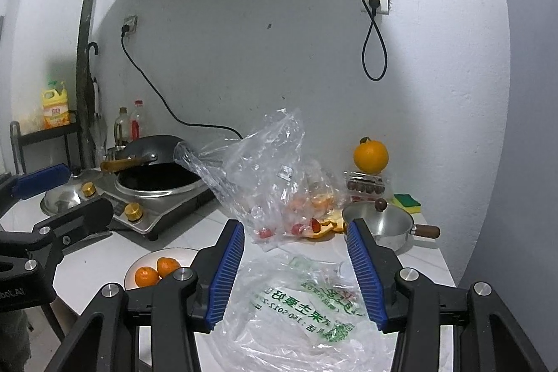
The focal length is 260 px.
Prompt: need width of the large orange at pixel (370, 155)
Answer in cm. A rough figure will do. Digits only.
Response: 9

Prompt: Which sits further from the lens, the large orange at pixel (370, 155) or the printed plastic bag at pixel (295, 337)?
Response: large orange

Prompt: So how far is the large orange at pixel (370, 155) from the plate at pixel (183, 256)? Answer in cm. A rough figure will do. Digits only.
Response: 50

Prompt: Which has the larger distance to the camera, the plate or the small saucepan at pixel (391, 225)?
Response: small saucepan

